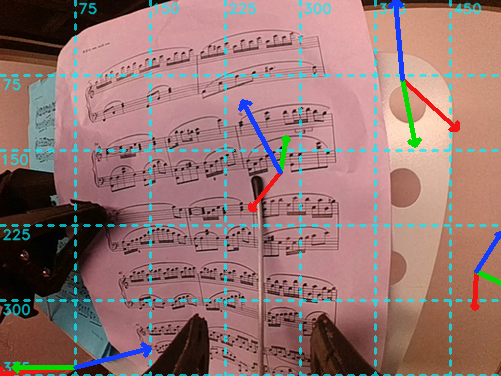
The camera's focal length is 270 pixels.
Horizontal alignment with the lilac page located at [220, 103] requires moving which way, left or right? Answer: left
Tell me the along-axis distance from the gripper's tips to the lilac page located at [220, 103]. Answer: 3.4 inches
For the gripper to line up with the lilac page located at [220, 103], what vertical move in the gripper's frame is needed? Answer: 2.8 inches up
